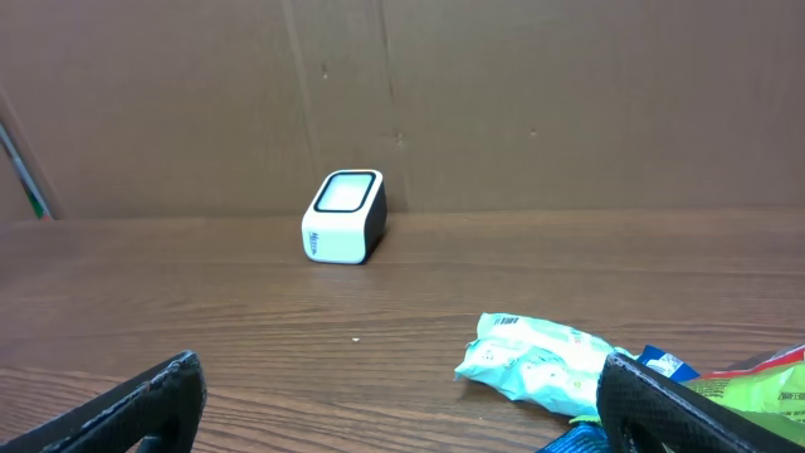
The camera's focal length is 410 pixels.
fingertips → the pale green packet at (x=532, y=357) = 24.4 cm
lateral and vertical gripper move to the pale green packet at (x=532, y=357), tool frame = right 10.0 cm; down 14.8 cm
